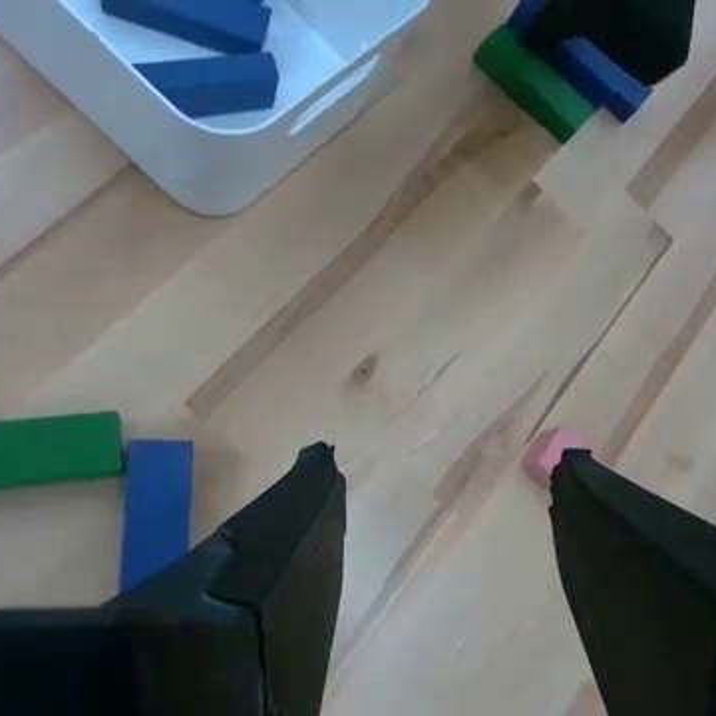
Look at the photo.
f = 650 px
If the gripper moves left in the camera's view, relative to the blue block @ (211, 86) is it heading away from it or toward it?

toward it

Which way does the green block @ (38, 450) slide in the picture if it's pulled away from the blue block @ (211, 86), left or right?

left

Would you disagree or agree that, from the camera's view, the green block @ (38, 450) is not on the gripper's left?

disagree

Compared with the spot now at the image centre, does the white bin @ (215, 160) slip out of the picture later or earlier when the camera turns left?

later

